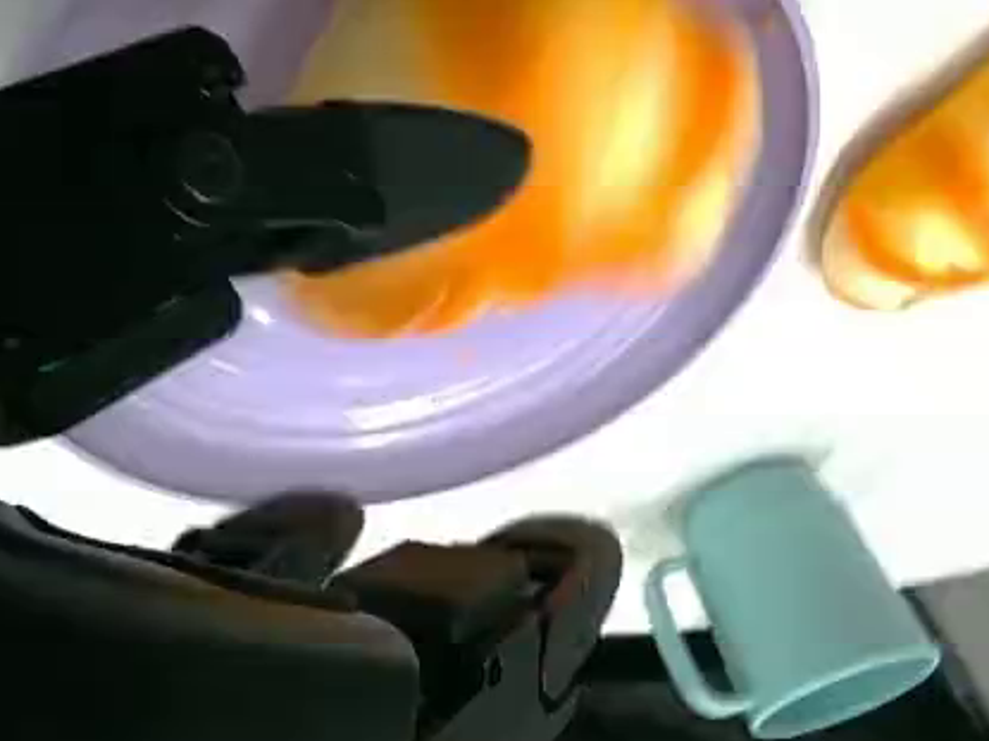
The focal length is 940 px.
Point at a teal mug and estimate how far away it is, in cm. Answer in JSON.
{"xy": [823, 642], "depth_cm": 34.2}
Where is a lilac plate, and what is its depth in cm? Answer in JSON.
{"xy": [282, 408], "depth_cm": 26.3}
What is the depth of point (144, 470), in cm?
24.6
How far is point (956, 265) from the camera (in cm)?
25.2
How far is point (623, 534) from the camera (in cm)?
41.0
